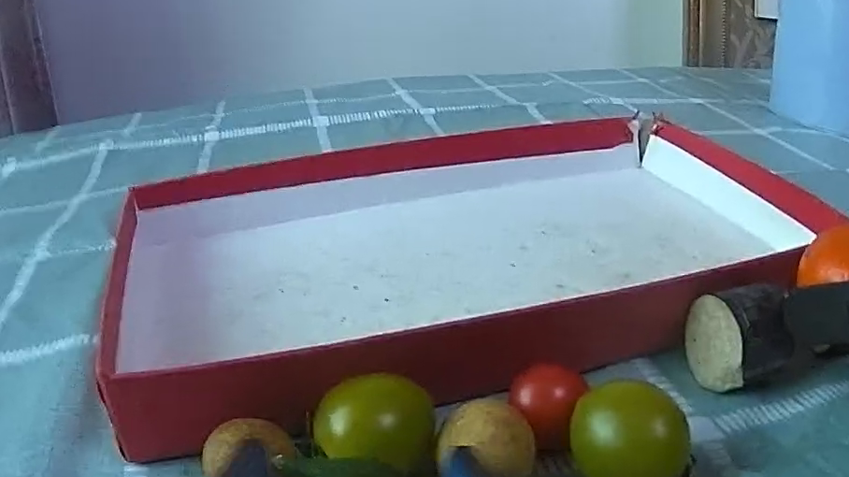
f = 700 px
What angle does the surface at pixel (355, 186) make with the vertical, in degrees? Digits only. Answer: 19
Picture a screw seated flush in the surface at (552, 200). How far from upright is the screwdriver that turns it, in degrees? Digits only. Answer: 2
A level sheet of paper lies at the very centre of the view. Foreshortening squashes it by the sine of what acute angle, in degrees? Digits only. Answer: 24
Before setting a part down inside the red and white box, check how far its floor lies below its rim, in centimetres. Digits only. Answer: 3
